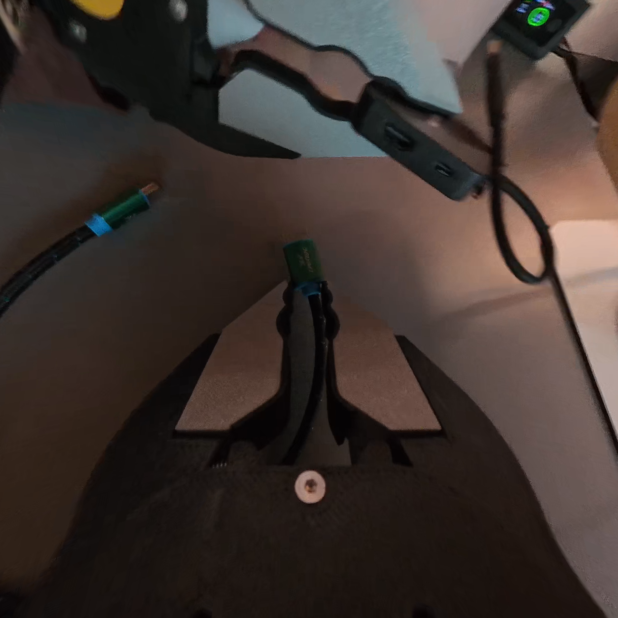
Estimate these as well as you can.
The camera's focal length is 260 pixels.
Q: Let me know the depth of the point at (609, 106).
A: 0.149 m.
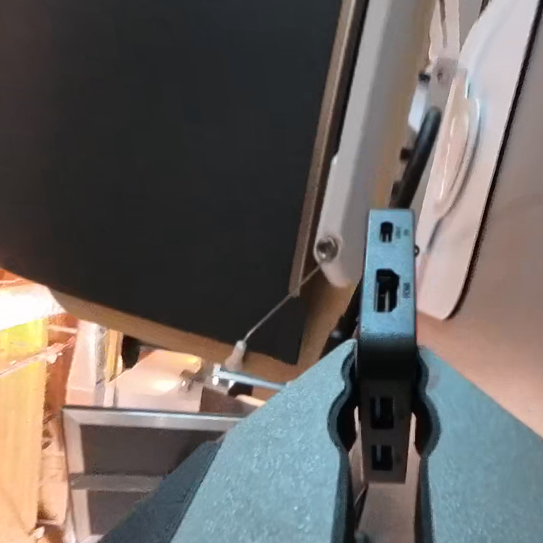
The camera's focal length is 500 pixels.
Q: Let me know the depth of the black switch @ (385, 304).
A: 0.118 m.
